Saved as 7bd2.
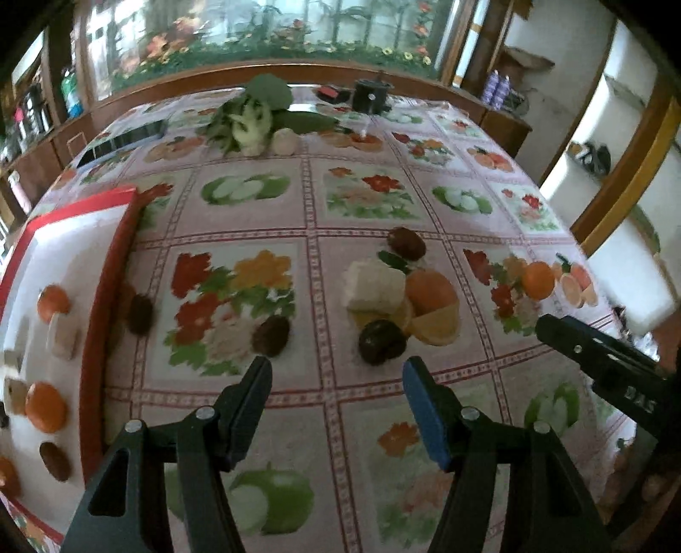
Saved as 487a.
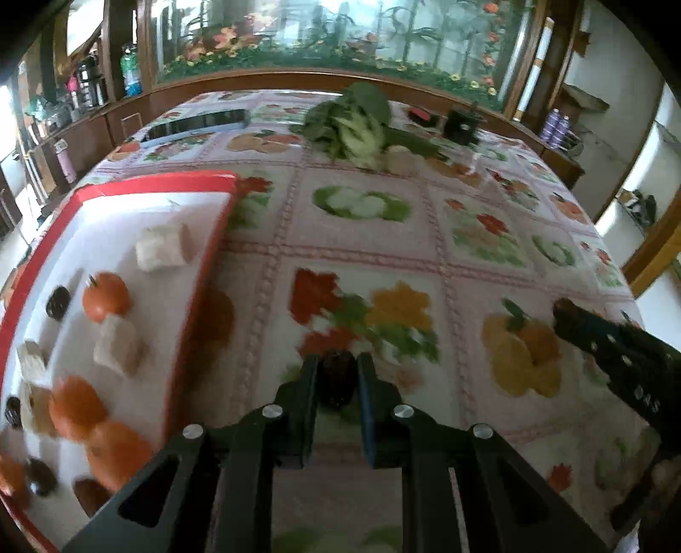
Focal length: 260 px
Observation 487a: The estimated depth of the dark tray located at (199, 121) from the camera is 0.288 m.
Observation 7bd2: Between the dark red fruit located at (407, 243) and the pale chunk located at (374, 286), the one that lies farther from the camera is the dark red fruit.
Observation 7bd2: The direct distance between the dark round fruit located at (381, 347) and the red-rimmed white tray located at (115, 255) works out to 0.194 m.
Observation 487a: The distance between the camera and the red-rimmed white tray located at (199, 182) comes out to 0.174 m.
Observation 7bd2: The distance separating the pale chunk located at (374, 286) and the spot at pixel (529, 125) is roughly 1.707 m.
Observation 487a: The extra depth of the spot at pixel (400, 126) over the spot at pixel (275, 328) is 0.216 m.
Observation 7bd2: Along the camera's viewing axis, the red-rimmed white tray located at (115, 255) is 0.138 m out.
